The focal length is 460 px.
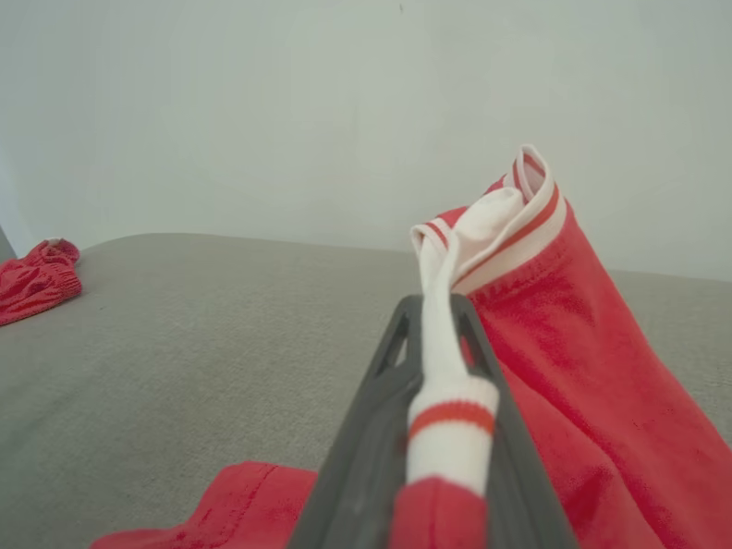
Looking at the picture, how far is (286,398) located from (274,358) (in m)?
0.04

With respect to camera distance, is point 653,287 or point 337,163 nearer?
point 653,287

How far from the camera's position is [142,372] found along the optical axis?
13.47 inches

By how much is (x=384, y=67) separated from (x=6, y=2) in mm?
699

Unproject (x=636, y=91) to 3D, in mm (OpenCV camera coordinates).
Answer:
(272, -186, 415)

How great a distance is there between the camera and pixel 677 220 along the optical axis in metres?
0.45

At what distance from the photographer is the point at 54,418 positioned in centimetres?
32.4

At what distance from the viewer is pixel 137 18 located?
2.279ft

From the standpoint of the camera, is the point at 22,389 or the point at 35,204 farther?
the point at 35,204

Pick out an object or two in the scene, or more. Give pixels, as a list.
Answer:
- red cloth [599,410]

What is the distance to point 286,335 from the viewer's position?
1.132 ft

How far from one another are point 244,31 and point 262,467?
22.39 inches

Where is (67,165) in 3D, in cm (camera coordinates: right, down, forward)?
(-54.8, -20.3, 93.3)

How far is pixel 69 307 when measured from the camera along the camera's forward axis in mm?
459

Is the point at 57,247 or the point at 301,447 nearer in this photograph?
the point at 301,447

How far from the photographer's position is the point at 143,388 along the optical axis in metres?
0.33

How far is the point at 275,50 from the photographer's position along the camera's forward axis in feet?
1.99

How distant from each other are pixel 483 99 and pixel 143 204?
0.65 m
